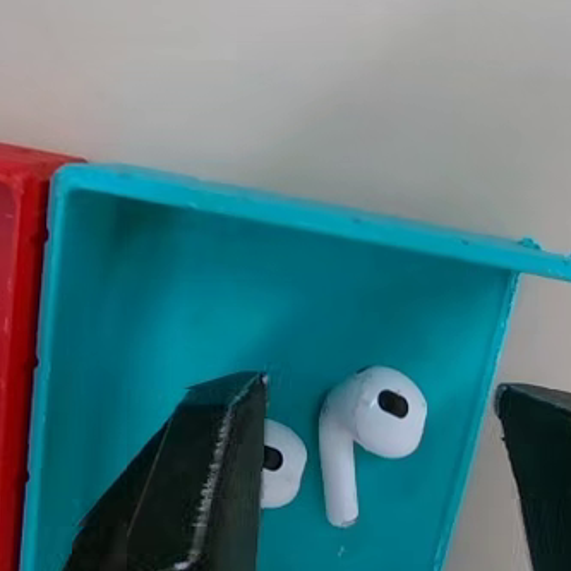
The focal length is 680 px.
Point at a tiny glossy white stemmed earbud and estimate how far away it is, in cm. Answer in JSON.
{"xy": [374, 412], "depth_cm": 11.1}
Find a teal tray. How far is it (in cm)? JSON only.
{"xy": [180, 280], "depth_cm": 11.1}
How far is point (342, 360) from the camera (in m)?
0.115
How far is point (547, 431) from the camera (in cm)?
8.7
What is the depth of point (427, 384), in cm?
11.7
